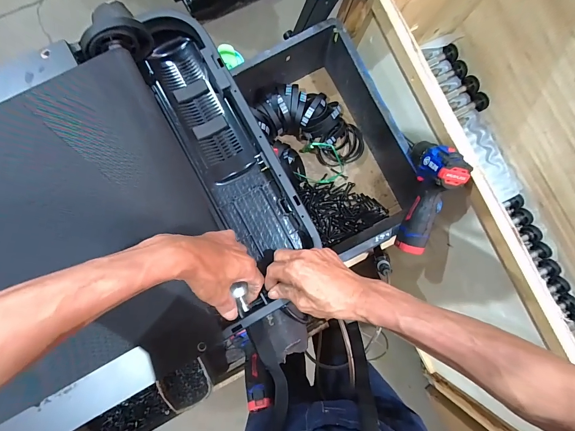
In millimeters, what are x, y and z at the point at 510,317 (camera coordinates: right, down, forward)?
(480, 220, 648)

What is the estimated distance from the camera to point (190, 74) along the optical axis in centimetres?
49.0

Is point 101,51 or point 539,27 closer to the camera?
point 101,51

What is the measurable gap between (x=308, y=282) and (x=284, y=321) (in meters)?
0.147

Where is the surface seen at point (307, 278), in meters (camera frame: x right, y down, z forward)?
(0.024, 0.075, 0.350)

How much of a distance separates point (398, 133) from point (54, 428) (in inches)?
28.84

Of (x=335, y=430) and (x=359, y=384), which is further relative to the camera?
(x=359, y=384)

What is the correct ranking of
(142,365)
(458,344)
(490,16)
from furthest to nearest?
(490,16) > (142,365) > (458,344)

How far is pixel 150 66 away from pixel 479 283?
31.72 inches

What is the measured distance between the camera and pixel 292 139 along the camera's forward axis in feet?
2.574

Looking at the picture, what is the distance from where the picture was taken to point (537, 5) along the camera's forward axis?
0.844 m

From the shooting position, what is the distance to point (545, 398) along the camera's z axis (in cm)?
26.1

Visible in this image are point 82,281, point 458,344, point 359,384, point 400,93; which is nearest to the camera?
point 82,281

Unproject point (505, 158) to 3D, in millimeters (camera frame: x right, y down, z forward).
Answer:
(834, -218, 1157)

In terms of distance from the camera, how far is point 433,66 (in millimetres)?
1109

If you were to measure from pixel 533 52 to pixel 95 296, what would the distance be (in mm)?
1246

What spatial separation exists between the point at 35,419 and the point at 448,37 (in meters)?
1.477

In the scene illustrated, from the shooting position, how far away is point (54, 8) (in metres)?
1.356

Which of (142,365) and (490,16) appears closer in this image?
(142,365)

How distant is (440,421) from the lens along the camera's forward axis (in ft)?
4.242

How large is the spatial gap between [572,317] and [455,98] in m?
0.911

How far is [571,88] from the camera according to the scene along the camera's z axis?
34.64 inches

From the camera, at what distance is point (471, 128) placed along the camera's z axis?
111.1 cm
